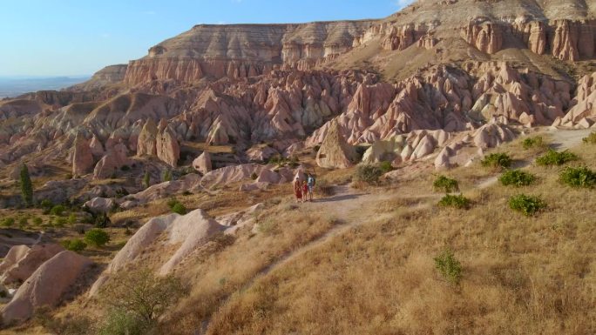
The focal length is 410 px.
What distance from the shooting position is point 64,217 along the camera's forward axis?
36.2 m

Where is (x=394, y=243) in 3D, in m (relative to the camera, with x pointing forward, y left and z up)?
(11.55, -2.72, -2.14)

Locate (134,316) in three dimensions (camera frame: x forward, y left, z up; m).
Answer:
(10.25, 4.10, -3.74)

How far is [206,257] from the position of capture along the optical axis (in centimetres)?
1479

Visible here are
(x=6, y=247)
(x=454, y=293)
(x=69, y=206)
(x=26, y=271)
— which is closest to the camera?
(x=454, y=293)

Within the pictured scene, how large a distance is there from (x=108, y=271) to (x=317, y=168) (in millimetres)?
28566

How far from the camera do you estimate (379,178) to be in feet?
67.2

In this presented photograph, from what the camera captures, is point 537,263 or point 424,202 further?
point 424,202

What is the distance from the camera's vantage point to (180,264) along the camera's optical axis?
1491cm

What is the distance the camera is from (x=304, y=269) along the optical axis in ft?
37.3

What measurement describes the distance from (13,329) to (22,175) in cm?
3617

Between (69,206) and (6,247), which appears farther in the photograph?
(69,206)

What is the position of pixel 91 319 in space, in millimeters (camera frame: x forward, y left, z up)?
(13398, 6765, -5006)

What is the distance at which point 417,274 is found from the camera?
954 centimetres

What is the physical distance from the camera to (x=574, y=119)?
51.1 m

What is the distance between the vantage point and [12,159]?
2940 inches

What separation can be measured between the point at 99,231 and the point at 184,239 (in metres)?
11.1

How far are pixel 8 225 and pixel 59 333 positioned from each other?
27192 mm

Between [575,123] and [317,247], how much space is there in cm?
3634

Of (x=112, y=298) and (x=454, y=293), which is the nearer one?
(x=454, y=293)

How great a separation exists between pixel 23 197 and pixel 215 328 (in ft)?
157

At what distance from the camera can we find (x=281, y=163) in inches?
1893

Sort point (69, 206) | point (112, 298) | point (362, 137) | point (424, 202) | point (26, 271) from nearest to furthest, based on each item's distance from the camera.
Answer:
point (112, 298) < point (424, 202) < point (26, 271) < point (69, 206) < point (362, 137)
